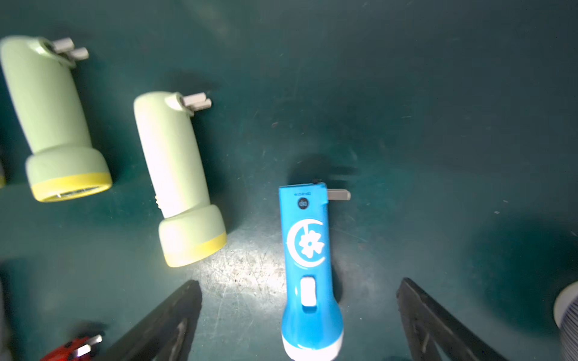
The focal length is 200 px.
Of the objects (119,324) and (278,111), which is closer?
(278,111)

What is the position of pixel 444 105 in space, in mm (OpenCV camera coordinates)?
(115, -51, 154)

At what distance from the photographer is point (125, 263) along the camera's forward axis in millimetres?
208

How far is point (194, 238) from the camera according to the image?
0.493 feet

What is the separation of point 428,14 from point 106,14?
0.891 ft

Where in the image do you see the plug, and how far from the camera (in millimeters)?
[340, 195], 165 millimeters

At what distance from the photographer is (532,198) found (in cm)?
15.3

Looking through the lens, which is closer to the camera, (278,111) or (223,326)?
(278,111)

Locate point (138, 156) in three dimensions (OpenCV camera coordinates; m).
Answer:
(-0.148, -0.019, 0.193)

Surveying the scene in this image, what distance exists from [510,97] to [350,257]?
0.538 feet

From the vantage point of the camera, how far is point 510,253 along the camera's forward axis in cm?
15.9

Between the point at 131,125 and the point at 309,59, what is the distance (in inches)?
6.83

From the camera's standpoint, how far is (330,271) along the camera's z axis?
14.2cm

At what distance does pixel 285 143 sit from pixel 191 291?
0.388 feet

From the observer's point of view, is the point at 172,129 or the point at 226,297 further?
the point at 226,297

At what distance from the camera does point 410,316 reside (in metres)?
0.086

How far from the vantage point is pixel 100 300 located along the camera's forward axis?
8.55 inches

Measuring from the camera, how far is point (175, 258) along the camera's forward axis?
14.9 cm
